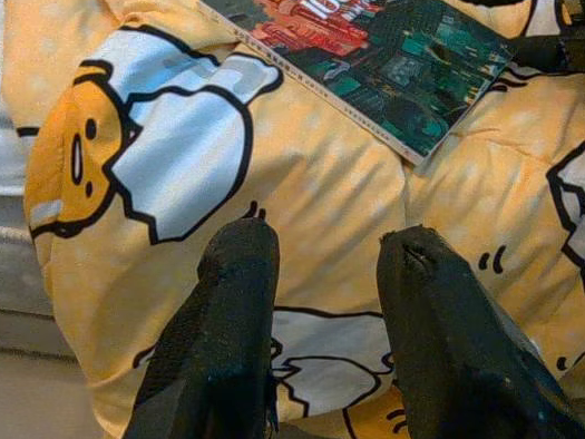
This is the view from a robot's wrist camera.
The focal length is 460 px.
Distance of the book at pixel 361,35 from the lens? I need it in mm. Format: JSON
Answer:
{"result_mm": 324}
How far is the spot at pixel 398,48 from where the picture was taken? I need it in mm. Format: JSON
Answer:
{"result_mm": 322}
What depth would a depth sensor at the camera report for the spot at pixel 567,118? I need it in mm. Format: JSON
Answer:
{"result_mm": 299}
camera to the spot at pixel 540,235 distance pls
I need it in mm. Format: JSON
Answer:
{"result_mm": 300}
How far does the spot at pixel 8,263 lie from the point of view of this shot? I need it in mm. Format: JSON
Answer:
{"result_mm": 436}
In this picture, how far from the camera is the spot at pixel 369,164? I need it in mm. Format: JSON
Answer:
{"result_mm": 288}
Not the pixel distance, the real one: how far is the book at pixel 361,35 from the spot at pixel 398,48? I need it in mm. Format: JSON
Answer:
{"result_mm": 28}
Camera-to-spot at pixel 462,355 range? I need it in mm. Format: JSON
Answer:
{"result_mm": 61}
